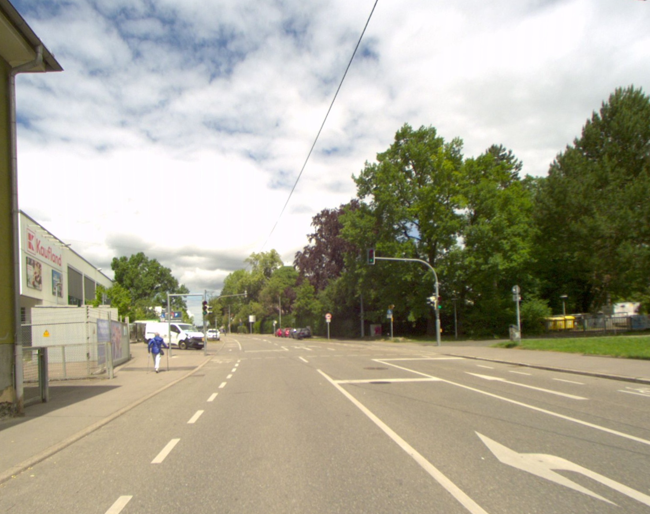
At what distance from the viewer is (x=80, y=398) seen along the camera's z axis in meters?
8.68

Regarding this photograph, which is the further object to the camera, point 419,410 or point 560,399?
point 560,399

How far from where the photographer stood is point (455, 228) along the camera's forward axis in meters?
32.3

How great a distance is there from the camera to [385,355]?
67.0 ft

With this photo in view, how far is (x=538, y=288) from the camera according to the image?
47933 millimetres

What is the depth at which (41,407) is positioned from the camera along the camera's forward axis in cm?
733

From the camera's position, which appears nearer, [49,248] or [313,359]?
[313,359]

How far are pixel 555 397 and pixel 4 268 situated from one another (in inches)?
442

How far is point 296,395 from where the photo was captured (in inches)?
361

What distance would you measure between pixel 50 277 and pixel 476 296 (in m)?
41.1

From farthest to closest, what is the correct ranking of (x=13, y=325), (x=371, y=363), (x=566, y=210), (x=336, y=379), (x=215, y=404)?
(x=566, y=210), (x=371, y=363), (x=336, y=379), (x=215, y=404), (x=13, y=325)

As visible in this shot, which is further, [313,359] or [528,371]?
[313,359]

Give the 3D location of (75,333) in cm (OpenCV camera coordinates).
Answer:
(-1329, 393, 1946)

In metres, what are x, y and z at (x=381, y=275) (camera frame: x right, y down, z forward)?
(5.21, 2.00, 40.28)

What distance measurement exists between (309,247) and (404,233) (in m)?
26.6

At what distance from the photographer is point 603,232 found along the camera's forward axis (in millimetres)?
27018

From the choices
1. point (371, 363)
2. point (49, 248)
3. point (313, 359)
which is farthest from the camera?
point (49, 248)

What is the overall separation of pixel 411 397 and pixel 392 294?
28.9 meters

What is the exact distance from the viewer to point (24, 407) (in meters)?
6.67

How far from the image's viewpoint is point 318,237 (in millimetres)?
67229

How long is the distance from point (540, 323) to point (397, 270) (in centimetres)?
1352

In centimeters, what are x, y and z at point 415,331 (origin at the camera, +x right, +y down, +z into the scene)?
(956, 826, 4460)

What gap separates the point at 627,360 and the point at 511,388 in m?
7.17
